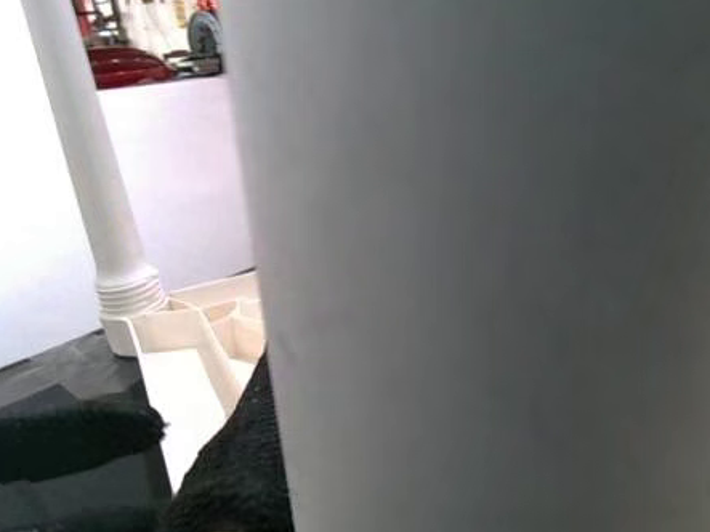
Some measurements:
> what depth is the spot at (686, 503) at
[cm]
Estimated at 5.2cm.
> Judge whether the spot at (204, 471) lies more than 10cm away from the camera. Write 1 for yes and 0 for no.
0
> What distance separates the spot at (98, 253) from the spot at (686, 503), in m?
My estimate is 0.558m.
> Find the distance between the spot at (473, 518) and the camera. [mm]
Its depth is about 54mm.
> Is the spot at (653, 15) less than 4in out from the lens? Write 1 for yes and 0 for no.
1
